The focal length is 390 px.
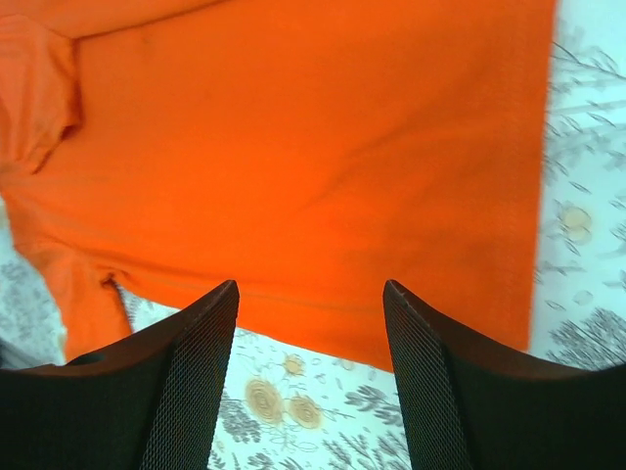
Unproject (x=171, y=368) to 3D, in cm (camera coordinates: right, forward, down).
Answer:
(-3.0, 8.0, 2.7)

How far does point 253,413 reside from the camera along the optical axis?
0.325 meters

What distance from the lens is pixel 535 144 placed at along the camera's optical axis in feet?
0.567

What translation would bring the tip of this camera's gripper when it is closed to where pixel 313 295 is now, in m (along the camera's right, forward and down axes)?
(0.001, 0.111, 0.018)

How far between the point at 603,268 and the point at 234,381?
0.911 ft

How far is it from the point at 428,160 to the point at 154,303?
296 millimetres

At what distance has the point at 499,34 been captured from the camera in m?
0.172

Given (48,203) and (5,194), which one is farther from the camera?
(5,194)

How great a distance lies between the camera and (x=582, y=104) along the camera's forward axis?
6.40 inches

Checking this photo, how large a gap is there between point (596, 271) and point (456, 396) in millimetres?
143

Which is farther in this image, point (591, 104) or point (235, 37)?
point (235, 37)

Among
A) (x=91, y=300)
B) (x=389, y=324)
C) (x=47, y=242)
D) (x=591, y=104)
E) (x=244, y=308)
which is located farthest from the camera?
(x=47, y=242)

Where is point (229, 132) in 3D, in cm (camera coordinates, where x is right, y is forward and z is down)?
(-5.9, 27.1, -7.5)

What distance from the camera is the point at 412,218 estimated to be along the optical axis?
21.2 centimetres

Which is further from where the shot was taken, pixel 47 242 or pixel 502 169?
pixel 47 242

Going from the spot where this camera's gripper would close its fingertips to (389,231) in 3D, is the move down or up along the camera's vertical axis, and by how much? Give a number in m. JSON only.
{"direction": "up", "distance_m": 0.024}

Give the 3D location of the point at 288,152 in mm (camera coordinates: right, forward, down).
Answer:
(-16, 247, -56)

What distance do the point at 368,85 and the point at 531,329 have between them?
0.153 metres

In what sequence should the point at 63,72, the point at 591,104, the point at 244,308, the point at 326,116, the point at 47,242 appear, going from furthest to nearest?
the point at 47,242 > the point at 63,72 > the point at 244,308 > the point at 326,116 > the point at 591,104

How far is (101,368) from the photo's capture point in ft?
0.214

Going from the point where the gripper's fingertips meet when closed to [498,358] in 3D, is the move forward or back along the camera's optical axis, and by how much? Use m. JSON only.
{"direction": "back", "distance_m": 0.074}

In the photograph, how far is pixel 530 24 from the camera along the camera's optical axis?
0.165m

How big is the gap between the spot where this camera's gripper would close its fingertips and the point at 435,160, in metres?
0.101

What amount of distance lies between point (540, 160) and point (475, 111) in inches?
1.47

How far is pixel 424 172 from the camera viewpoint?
20.3 cm

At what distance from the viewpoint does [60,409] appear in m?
0.050

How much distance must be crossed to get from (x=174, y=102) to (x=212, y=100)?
0.042m
